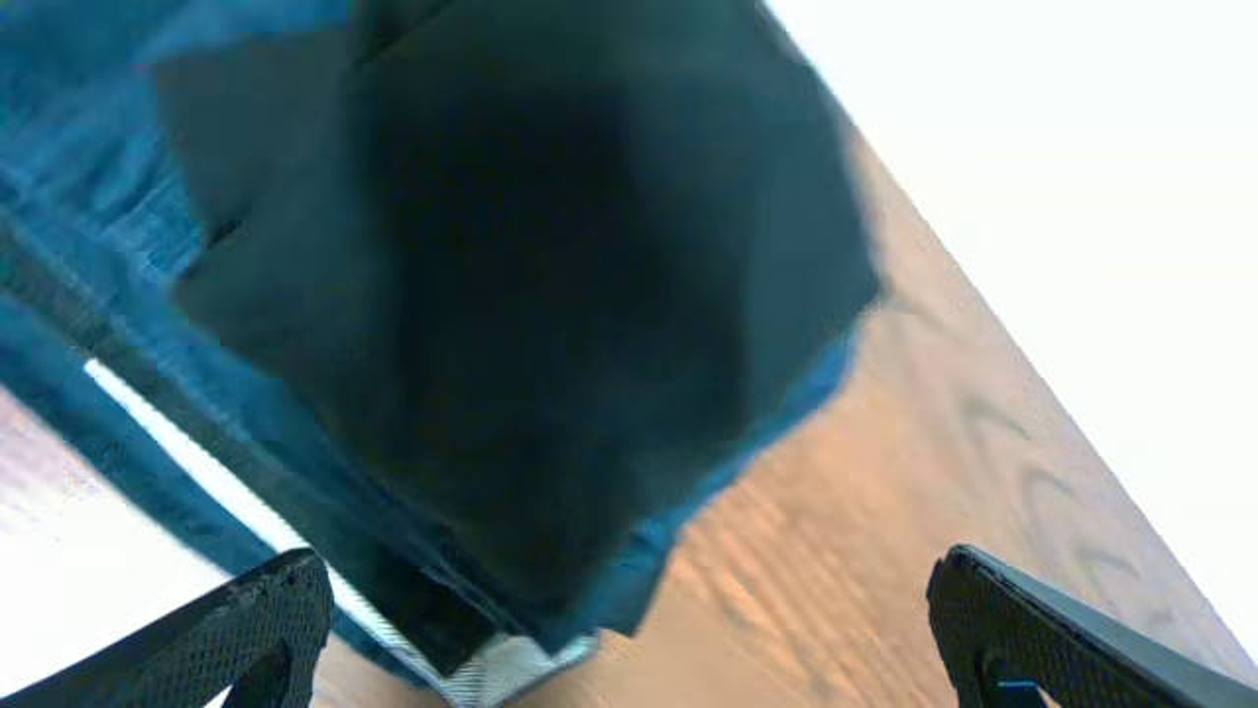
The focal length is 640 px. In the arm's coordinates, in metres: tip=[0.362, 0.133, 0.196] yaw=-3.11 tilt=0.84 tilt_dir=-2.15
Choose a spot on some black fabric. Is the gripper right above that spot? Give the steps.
Black fabric: pixel (535, 266)
Going straight down, the gripper lands at: (422, 531)
Error right in the image ≈ 0.016 m
Error up in the image ≈ 0.076 m
Image right, in the arm's axes = (cos(yaw), sin(yaw)) = (cos(-3.11), sin(-3.11)) = (-1.000, -0.032)
Image up, in the arm's axes = (-sin(yaw), cos(yaw)) = (0.032, -1.000)
Move = error right × image right + error up × image up = 0.016 × (-1.000, -0.032) + 0.076 × (0.032, -1.000) = (-0.014, -0.077) m
New position = tip + move = (0.362, 0.133) + (-0.014, -0.077) = (0.348, 0.056) m
Distance to move = √((-0.014)² + (-0.077)²) = 0.078 m
Lined up (within 0.02 m)? 0.078 ≥ 0.02, so no
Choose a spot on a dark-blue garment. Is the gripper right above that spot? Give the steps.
Dark-blue garment: pixel (103, 242)
Going straight down, the gripper lands at: (422, 531)
Error right in the image ≈ -0.084 m
Error up in the image ≈ 0.071 m
Image right, in the arm's axes = (cos(yaw), sin(yaw)) = (cos(-3.11), sin(-3.11)) = (-1.000, -0.032)
Image up, in the arm's axes = (-sin(yaw), cos(yaw)) = (0.032, -1.000)
Move = error right × image right + error up × image up = -0.084 × (-1.000, -0.032) + 0.071 × (0.032, -1.000) = (0.086, -0.068) m
New position = tip + move = (0.362, 0.133) + (0.086, -0.068) = (0.448, 0.065) m
Distance to move = √(0.086² + (-0.068)²) = 0.110 m
Lined up (within 0.02 m)? 0.110 ≥ 0.02, so no
